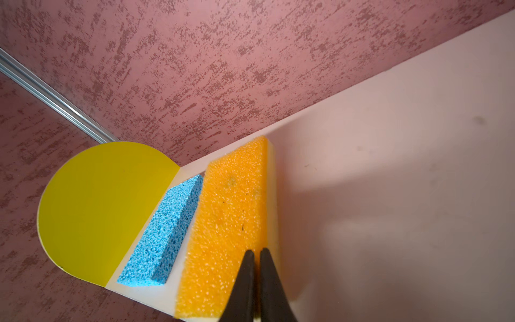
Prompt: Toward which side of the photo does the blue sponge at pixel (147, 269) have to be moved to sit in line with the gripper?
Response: Right

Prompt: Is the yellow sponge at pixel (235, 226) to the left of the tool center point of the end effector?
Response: Yes

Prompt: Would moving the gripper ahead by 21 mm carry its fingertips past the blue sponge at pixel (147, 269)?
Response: No

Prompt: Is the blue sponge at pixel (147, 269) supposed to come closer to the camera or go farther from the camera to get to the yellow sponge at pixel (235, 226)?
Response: Closer

